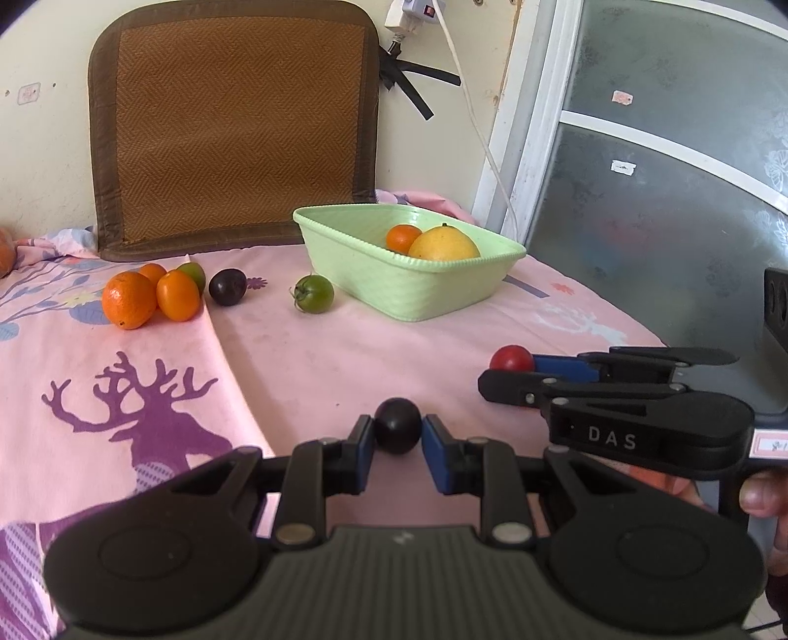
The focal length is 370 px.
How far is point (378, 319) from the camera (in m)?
0.271
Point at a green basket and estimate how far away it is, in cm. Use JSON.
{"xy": [420, 288], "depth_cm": 25.0}
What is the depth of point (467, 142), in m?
0.601
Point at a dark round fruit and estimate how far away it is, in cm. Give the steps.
Location: (399, 427)
Opposite edges: (397, 397), (397, 455)
Apparent size = 455 - 397 = 58 px
Actual size ≈ 2.6 cm
Depth = focal length · actual size / apparent size = 370 · 2.6 / 58 = 16.6 cm
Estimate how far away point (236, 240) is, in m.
0.374
